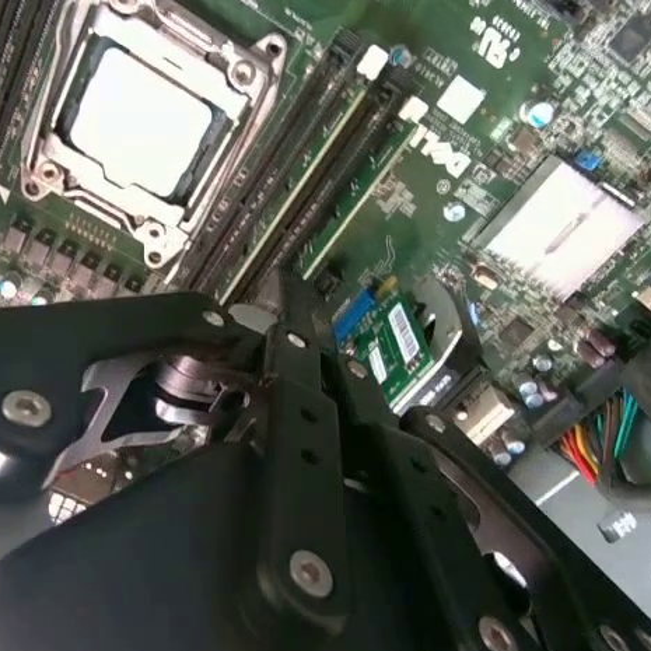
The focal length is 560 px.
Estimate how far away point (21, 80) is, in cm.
20.2
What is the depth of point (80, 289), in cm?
24.6
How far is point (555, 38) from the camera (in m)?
0.189
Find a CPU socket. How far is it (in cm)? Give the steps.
Position in the image: (154, 104)
Opposite edges: (39, 97), (240, 158)
Span in the image = √((240 − 39)² + (158 − 97)²) = 210 px
Physical span ≈ 7.7 cm
Distance = focal length × physical span / span in the image = 560 × 7.7 / 210 = 20.5 cm
